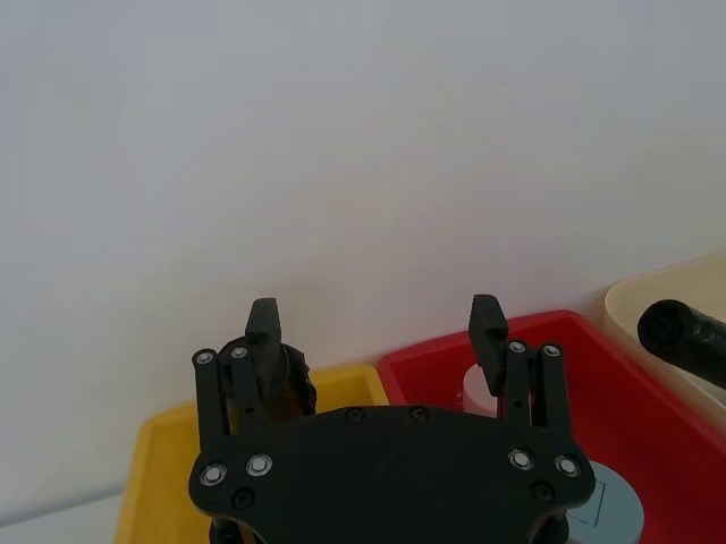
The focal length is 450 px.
Query: Which has more distance from the camera: the spot at pixel (309, 296) or the spot at pixel (159, 50)?
1. the spot at pixel (309, 296) 2. the spot at pixel (159, 50)
Result: 1.
Query: Which has more distance from the camera: the spot at pixel (478, 152) or the spot at pixel (450, 372)?
1. the spot at pixel (478, 152) 2. the spot at pixel (450, 372)
Result: 2.
Query: Which has more distance from the camera: the spot at pixel (203, 494) or the spot at pixel (668, 162)?
1. the spot at pixel (203, 494) 2. the spot at pixel (668, 162)
Result: 2.
